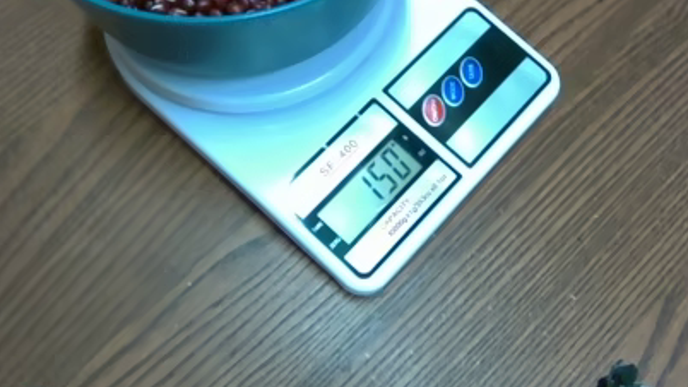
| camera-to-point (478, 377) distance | 9 in |
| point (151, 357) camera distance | 9 in |
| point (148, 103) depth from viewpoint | 10 in |
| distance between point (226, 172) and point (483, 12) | 6 in |
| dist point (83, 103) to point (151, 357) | 5 in |
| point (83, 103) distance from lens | 11 in |
